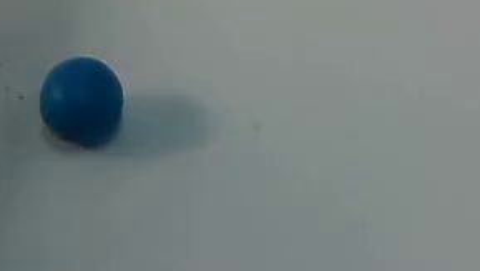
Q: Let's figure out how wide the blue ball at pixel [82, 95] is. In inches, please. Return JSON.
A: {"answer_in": 1.5}
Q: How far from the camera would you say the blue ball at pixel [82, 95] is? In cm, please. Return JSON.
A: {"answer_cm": 47.9}
